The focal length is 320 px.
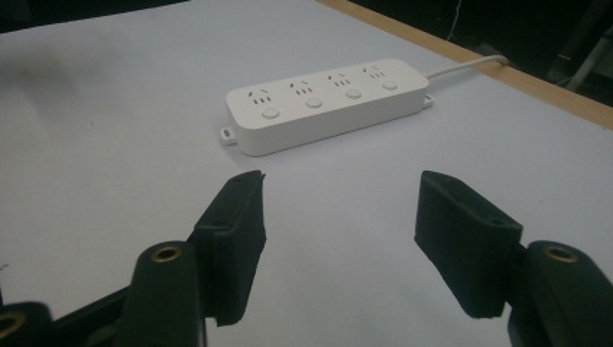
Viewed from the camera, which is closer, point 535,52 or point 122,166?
point 122,166

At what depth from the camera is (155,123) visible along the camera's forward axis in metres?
0.311

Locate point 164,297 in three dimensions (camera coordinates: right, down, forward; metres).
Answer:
(-0.025, 0.022, 0.054)

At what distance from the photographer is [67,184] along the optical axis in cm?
25.1

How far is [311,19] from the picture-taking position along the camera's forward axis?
1.683ft

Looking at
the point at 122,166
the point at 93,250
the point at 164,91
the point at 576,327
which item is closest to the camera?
the point at 576,327

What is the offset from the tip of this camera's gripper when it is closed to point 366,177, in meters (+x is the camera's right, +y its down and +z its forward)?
(0.043, -0.003, 0.158)

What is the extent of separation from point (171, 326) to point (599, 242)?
0.985 feet

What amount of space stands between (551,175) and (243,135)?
0.273 meters

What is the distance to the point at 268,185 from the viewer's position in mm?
260

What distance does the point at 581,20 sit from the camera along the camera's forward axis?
1.330 metres

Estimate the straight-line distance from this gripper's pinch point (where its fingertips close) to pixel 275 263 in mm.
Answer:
117

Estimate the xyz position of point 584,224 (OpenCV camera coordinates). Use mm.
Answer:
(215, 40, 241)

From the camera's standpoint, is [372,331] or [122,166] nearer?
[372,331]

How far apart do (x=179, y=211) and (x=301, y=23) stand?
384 millimetres

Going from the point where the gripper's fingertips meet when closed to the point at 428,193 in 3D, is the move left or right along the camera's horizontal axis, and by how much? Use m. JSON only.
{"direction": "right", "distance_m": 0.028}

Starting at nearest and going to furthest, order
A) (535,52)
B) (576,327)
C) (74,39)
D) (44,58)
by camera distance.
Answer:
(576,327) → (44,58) → (74,39) → (535,52)

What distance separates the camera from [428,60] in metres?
0.420

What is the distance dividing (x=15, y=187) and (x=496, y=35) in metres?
2.159

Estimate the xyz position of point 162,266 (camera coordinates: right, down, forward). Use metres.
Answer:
(-0.028, 0.019, 0.062)

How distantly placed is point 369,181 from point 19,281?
25.1 cm

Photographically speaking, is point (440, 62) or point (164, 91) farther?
point (440, 62)

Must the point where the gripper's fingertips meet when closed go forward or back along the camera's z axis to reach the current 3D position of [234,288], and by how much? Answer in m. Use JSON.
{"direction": "back", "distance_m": 0.041}

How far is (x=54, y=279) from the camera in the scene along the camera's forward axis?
0.646ft

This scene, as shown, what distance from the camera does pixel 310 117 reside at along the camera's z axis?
0.276 metres

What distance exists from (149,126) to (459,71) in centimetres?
37.3

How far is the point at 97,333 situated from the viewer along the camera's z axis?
61 mm
